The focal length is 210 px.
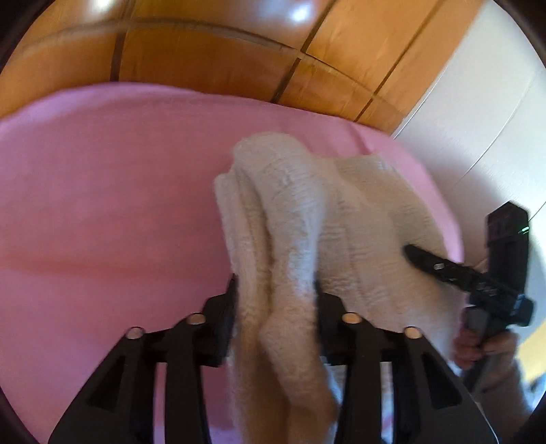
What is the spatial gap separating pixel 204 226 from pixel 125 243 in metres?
0.07

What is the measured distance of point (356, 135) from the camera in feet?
1.77

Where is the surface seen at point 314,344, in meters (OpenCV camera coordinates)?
(0.018, 0.051, 0.080)

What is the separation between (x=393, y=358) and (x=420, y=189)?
0.67 m

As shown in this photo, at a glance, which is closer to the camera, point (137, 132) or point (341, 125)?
point (137, 132)

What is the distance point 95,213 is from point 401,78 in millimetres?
884

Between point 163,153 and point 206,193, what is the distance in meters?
0.08

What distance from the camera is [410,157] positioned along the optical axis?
0.72 meters

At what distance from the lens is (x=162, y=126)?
250 millimetres

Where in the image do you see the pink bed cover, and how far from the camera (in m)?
(102, 205), 0.149 m

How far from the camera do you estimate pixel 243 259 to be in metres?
0.11

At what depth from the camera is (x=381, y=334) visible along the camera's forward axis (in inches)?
2.77

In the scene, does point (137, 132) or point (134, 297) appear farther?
point (137, 132)

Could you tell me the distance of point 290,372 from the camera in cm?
7.5

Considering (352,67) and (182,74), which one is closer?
(182,74)

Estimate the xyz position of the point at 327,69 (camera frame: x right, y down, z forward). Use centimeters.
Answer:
(13.8, -39.5, 40.9)

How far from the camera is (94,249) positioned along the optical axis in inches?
4.97

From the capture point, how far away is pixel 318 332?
0.269 feet
